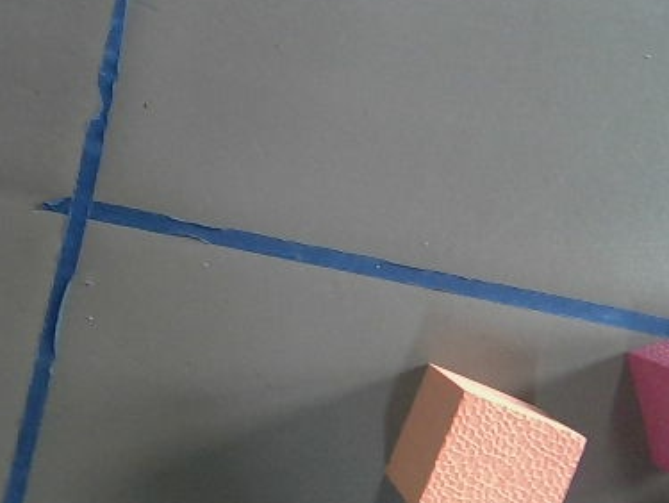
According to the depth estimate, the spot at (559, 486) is 383 millimeters from the camera.
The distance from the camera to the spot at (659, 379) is 422 millimeters.
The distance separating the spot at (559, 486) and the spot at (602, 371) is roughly 86 millimeters.
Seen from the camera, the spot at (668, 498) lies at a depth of 456 millimeters.
